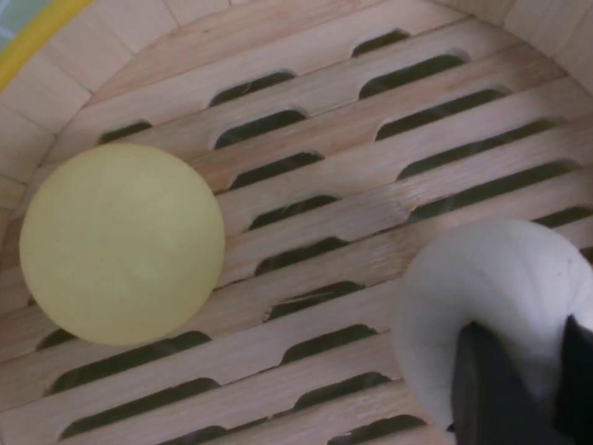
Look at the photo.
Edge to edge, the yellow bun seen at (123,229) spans 5.3 centimeters.
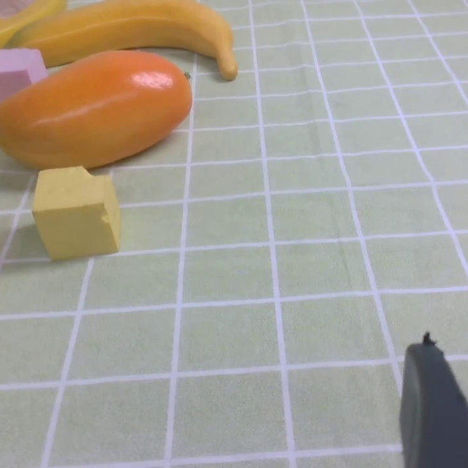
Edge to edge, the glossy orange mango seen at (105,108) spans 6.5 centimeters.
